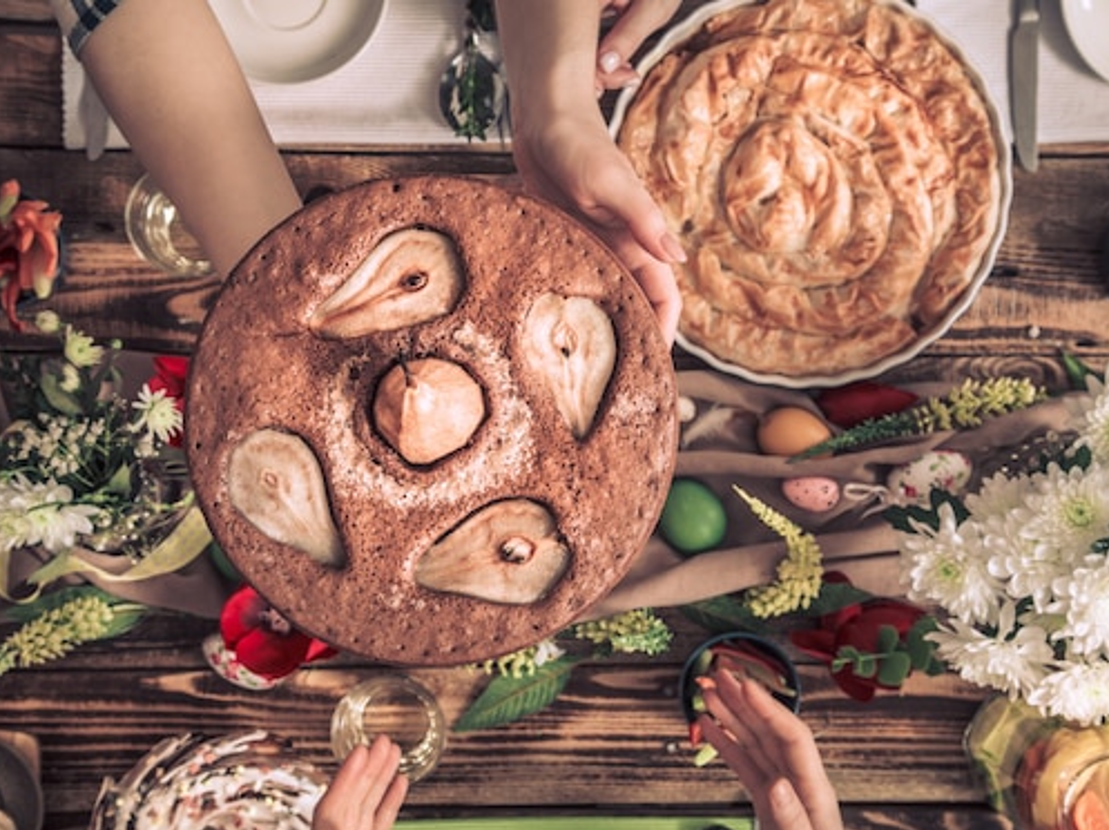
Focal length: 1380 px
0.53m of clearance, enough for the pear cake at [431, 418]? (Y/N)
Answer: Y
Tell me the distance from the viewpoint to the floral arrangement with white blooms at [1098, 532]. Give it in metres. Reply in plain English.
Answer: It's 0.742m away.
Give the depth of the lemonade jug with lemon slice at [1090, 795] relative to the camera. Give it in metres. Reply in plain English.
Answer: Estimated at 0.852m.
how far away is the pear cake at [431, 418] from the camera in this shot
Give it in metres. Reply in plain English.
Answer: Its depth is about 0.660m.
